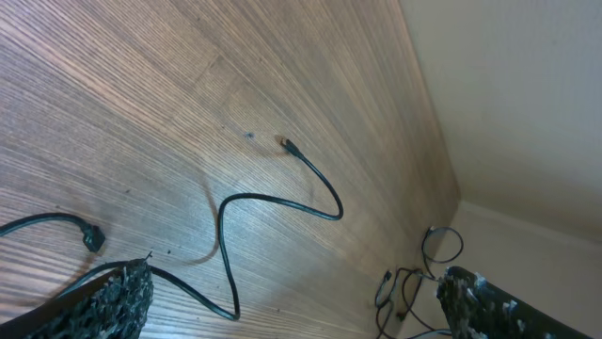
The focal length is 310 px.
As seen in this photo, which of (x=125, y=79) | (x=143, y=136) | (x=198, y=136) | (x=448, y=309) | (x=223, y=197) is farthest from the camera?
(x=223, y=197)

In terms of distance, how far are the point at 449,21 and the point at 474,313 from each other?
1.659 feet

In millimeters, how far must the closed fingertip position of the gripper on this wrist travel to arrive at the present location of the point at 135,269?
47

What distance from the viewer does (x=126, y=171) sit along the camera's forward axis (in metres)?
0.265

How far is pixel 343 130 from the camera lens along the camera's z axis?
466 mm

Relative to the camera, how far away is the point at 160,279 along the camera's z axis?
0.314 meters

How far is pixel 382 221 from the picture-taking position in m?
0.644

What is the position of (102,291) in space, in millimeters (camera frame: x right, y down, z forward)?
(-47, 29, 71)

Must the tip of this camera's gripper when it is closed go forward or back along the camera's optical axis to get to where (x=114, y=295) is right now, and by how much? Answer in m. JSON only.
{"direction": "back", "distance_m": 0.019}

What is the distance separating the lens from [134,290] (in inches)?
3.33

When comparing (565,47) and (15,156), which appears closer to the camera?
(15,156)

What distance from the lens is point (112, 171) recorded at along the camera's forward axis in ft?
0.841

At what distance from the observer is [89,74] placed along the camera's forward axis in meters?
0.228

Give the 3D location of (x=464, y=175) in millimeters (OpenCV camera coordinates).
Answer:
(467, 15, 872)

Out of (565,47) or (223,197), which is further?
(565,47)

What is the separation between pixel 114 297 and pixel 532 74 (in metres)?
0.601

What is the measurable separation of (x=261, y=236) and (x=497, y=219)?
0.865 metres

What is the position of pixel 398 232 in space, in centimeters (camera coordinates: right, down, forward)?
(22.6, 14.4, 71.3)

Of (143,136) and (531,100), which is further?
(531,100)

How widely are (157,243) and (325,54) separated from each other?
300 mm

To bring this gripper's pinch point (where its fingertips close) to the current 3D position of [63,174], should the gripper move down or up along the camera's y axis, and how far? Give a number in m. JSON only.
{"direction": "up", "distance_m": 0.030}

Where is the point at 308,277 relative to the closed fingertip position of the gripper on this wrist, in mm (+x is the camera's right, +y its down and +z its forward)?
(11, 142, 407)

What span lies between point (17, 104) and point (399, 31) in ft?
1.630

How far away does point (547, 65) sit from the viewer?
1.469 feet

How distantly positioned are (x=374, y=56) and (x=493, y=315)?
1.499 feet

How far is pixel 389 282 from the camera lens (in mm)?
763

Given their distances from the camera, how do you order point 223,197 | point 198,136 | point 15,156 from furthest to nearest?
point 223,197
point 198,136
point 15,156
